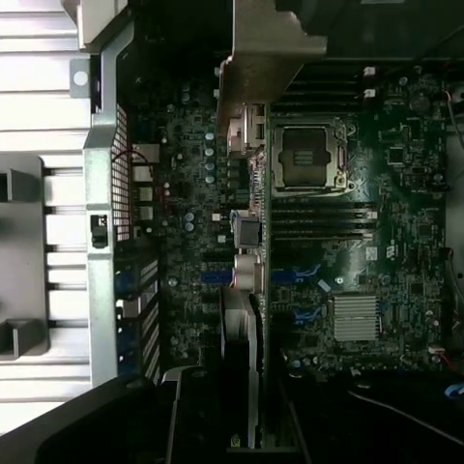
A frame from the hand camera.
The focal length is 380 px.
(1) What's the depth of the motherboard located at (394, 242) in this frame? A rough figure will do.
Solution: The camera is 38 cm from the motherboard located at (394, 242).
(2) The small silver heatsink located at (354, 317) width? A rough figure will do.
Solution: I'd put it at 4 cm.
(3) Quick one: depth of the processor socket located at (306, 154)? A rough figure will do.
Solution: It's roughly 37 cm from the lens.
